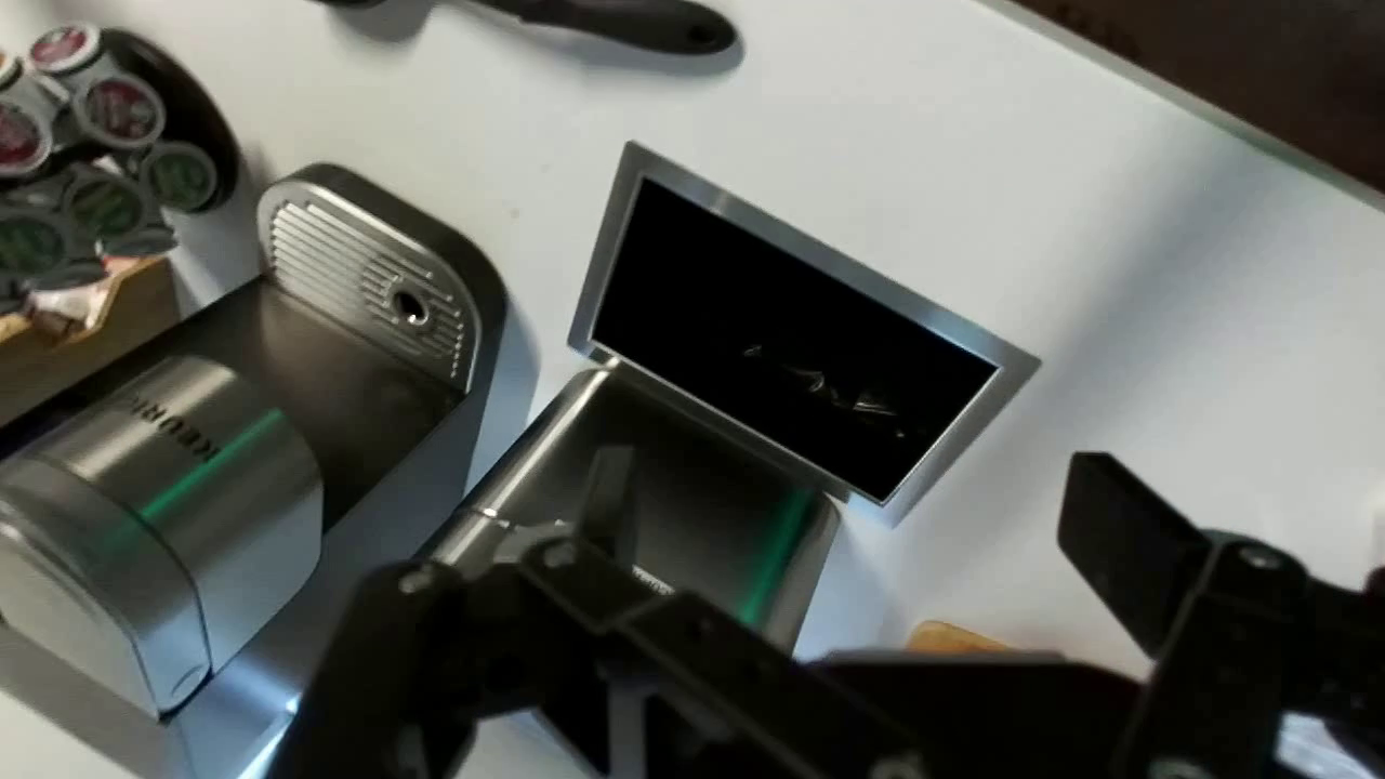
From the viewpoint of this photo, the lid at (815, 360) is 541 millimeters away.
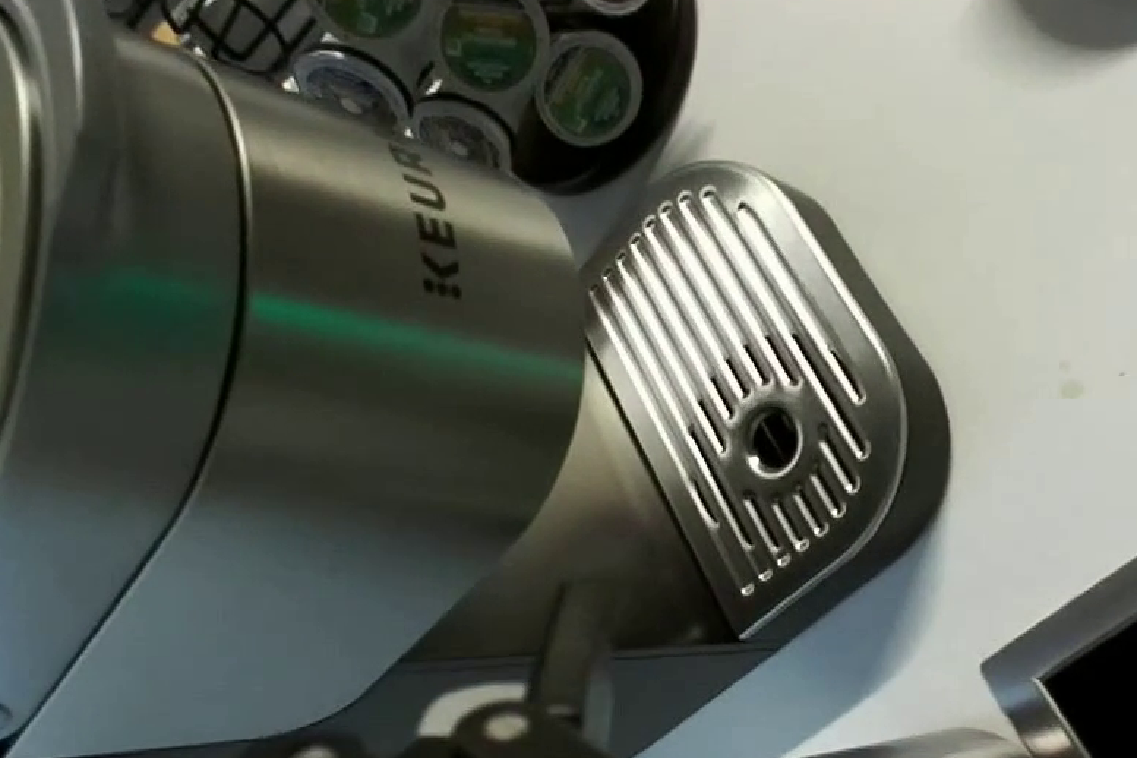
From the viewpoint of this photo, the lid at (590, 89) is 493 millimeters away.
